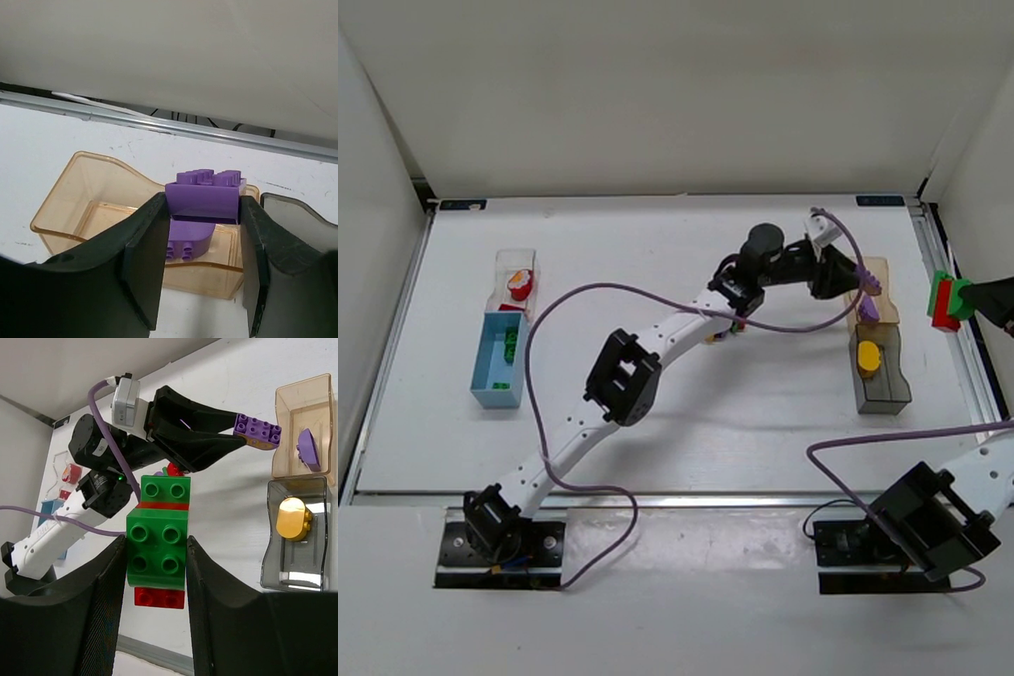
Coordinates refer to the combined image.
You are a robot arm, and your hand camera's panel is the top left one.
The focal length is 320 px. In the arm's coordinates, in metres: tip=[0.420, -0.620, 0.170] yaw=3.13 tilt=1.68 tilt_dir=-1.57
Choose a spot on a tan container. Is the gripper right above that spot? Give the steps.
Tan container: at (69, 208)
Going straight down, the gripper lands at: (204, 202)
Error right in the picture ≈ -0.103 m
Error up in the picture ≈ 0.068 m
Picture right, in the arm's axes = (cos(yaw), sin(yaw)) = (cos(3.13), sin(3.13)) = (-1.000, 0.012)
Picture up, in the arm's axes = (-sin(yaw), cos(yaw)) = (-0.012, -1.000)
Move = error right × picture right + error up × picture up = -0.103 × (-1.000, 0.012) + 0.068 × (-0.012, -1.000) = (0.102, -0.069) m
Goal = tip + move = (0.420, -0.620) + (0.102, -0.069) = (0.522, -0.689) m
Length of the move = √(0.102² + (-0.069)²) = 0.123 m
Lined up (within 0.02 m)? 0.123 ≥ 0.02, so no
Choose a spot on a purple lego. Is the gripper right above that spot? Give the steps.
Purple lego: at (203, 195)
Going straight down, the gripper lands at: (204, 202)
Error right in the picture ≈ -0.002 m
Error up in the picture ≈ -0.007 m (as if seen from straight overhead; perspective puts the point's pixel above the landing spot)
Picture right, in the arm's axes = (cos(yaw), sin(yaw)) = (cos(3.13), sin(3.13)) = (-1.000, 0.012)
Picture up, in the arm's axes = (-sin(yaw), cos(yaw)) = (-0.012, -1.000)
Move = error right × picture right + error up × picture up = -0.002 × (-1.000, 0.012) + (-0.007) × (-0.012, -1.000) = (0.002, 0.007) m
Goal = tip + move = (0.420, -0.620) + (0.002, 0.007) = (0.422, -0.613) m
Length of the move = √(0.002² + 0.007²) = 0.007 m
Lined up (within 0.02 m)? 0.007 < 0.02, so yes
